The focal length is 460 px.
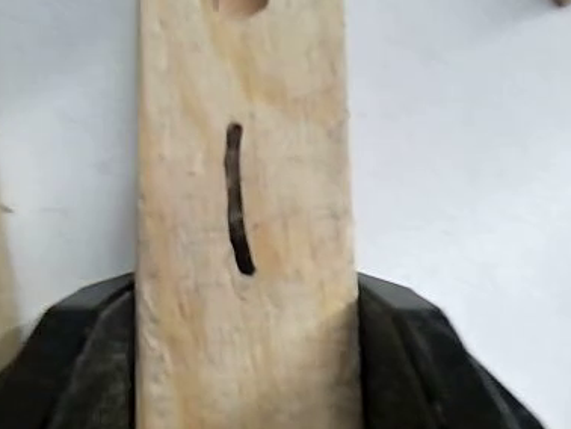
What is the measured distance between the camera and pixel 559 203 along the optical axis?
113mm

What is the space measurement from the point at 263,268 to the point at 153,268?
20 millimetres

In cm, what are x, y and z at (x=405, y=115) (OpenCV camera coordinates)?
(2.8, -2.3, 11.5)

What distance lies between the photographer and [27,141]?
109 mm

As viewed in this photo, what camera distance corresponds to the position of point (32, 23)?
114 mm

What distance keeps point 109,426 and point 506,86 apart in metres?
0.113

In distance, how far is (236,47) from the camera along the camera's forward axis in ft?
0.293

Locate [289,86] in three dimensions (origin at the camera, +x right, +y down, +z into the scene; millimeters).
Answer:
(1, -24, 89)

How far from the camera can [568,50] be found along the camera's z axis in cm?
12.0

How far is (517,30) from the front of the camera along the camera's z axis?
4.73 inches

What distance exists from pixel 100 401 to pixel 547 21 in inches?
5.15

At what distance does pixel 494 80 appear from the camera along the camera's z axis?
117mm

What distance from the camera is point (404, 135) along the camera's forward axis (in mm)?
114

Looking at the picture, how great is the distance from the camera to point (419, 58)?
117mm

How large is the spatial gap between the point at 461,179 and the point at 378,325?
0.167 feet

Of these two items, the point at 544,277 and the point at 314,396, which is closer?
the point at 314,396

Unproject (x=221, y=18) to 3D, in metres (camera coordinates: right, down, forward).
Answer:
(-0.013, -0.038, 0.090)

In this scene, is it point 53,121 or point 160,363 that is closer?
point 160,363

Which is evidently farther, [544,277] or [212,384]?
[544,277]

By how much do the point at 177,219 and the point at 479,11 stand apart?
0.300 feet
